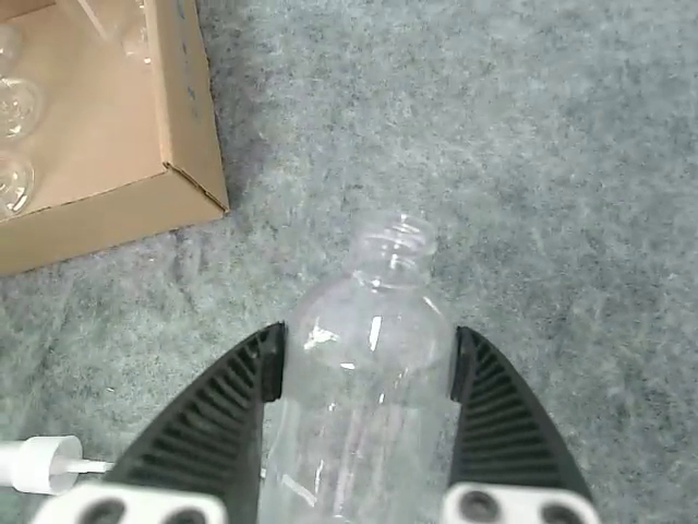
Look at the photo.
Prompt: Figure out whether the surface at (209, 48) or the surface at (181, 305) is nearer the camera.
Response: surface at (181, 305)

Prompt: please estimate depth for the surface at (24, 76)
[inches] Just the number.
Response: 11.3

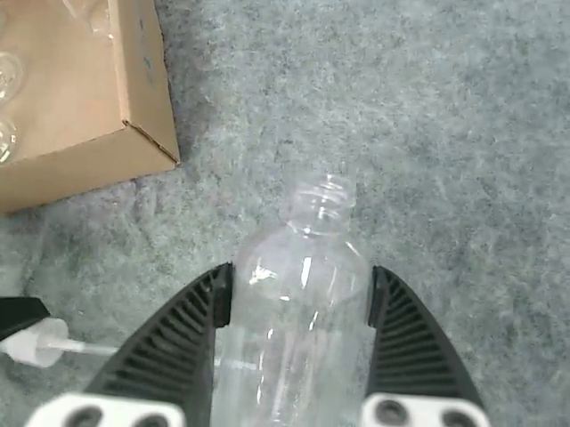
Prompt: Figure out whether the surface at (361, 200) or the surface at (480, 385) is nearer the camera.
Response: surface at (480, 385)

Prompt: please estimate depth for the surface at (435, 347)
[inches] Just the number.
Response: 3.8

